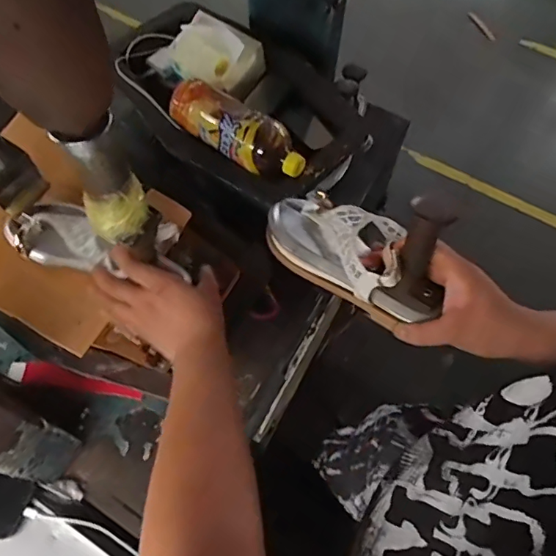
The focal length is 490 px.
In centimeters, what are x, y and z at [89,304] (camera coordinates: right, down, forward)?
(-22.1, 3.1, 57.8)

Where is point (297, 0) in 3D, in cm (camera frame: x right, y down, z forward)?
(3.2, -45.0, 80.2)

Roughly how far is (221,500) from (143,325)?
230 mm

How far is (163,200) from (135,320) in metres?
0.189

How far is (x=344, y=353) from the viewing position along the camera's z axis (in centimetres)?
144.1

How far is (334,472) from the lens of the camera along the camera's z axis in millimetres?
810

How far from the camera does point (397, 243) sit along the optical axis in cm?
46.8

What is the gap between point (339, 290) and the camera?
1.677ft

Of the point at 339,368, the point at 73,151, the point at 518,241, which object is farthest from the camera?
the point at 518,241

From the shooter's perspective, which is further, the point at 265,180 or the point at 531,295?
the point at 531,295

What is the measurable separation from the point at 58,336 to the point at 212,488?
294 millimetres

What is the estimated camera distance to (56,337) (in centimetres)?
56.5

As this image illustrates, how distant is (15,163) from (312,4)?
0.541 metres

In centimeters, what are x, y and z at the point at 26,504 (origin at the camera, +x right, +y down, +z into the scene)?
(-31.5, 28.3, 61.8)

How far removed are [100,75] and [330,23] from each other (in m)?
0.614

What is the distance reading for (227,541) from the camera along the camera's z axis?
348 mm

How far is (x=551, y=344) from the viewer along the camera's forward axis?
16.71 inches

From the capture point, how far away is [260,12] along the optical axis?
855 mm

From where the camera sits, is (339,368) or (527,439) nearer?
(527,439)

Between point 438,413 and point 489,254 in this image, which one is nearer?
point 438,413

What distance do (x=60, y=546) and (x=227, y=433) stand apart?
33.8cm

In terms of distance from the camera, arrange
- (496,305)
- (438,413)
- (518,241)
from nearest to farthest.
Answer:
1. (496,305)
2. (438,413)
3. (518,241)

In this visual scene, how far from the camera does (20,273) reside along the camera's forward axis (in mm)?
584
